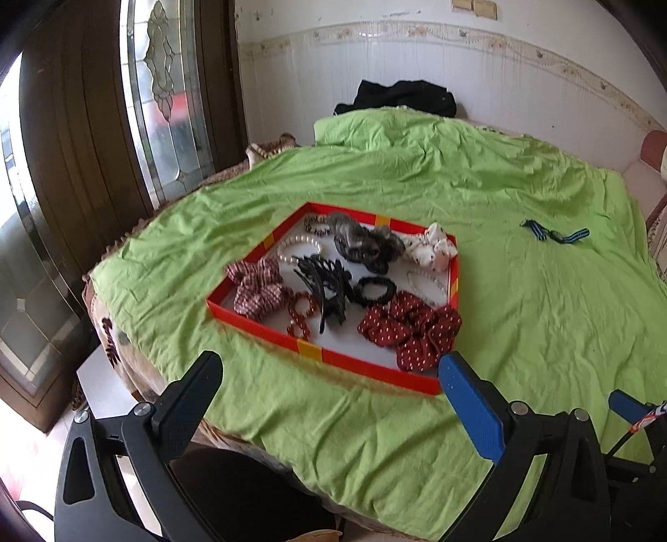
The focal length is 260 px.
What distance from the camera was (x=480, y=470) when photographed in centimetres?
14.8

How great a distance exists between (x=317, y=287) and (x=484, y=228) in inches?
14.66

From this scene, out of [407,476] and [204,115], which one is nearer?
[407,476]

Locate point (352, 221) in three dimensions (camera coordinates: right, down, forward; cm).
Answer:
(2.5, -7.0, 30.5)

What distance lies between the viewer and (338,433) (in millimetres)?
184

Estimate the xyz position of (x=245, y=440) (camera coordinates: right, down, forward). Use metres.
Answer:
(-0.087, 0.163, 0.211)

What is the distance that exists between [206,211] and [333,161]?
34.2 centimetres

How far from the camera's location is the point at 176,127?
0.763 m

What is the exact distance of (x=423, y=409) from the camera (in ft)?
0.632

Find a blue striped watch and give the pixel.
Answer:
(555,234)

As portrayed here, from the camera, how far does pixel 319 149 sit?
67.4 centimetres

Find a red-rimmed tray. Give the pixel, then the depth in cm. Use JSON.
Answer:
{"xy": [267, 329], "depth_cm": 23.9}

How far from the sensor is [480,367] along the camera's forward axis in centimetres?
22.3

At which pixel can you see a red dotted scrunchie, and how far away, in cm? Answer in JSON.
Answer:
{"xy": [411, 329], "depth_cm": 23.9}

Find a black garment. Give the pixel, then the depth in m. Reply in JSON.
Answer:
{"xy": [400, 98], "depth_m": 0.649}

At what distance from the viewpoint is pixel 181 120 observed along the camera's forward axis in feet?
2.507

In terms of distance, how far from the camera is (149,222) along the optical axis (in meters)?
0.507

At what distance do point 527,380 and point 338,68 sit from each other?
1.148 meters

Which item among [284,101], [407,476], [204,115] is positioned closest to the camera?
[407,476]

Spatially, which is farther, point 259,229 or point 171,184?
point 171,184

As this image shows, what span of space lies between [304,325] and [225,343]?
0.086 meters
